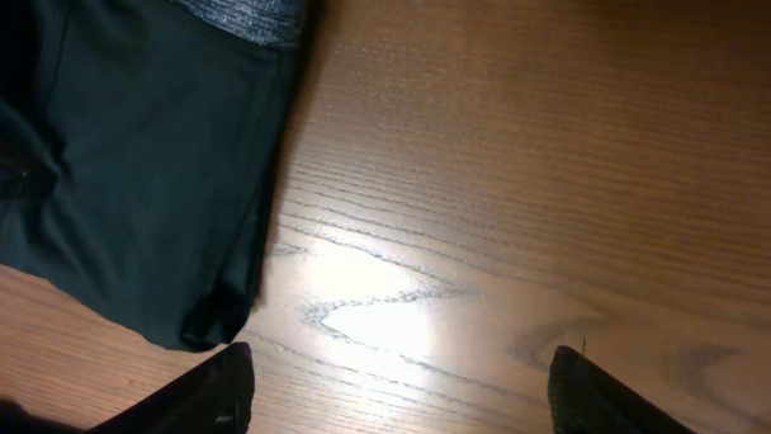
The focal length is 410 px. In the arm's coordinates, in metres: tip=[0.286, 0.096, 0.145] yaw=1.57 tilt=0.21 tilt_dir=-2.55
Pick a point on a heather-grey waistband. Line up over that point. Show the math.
Heather-grey waistband: pixel (263, 20)
Going straight down, the gripper lands at: (434, 219)
Gap right in the image ≈ -0.096 m
Gap up in the image ≈ 0.109 m
Image right, in the arm's axes = (cos(yaw), sin(yaw)) = (cos(1.57), sin(1.57)) = (0.001, 1.000)
Image up, in the arm's axes = (-sin(yaw), cos(yaw)) = (-1.000, 0.001)
Move = gap right × image right + gap up × image up = -0.096 × (0.001, 1.000) + 0.109 × (-1.000, 0.001) = (-0.109, -0.096) m
Goal = tip + move = (0.286, 0.096) + (-0.109, -0.096) = (0.177, 0.000) m
Length of the move = √((-0.109)² + (-0.096)²) = 0.145 m
Lined up before the move (within 0.02 m)? 0.145 ≥ 0.02, so no
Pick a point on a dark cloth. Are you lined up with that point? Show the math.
Dark cloth: pixel (145, 97)
Going straight down, the gripper lands at: (434, 219)
Gap right in the image ≈ -0.175 m
Gap up in the image ≈ 0.070 m
Image right, in the arm's axes = (cos(yaw), sin(yaw)) = (cos(1.57), sin(1.57)) = (0.001, 1.000)
Image up, in the arm's axes = (-sin(yaw), cos(yaw)) = (-1.000, 0.001)
Move = gap right × image right + gap up × image up = -0.175 × (0.001, 1.000) + 0.070 × (-1.000, 0.001) = (-0.070, -0.175) m
Goal = tip + move = (0.286, 0.096) + (-0.070, -0.175) = (0.216, -0.079) m
Length of the move = √((-0.070)² + (-0.175)²) = 0.188 m
Lined up (within 0.02 m)? 0.188 ≥ 0.02, so no
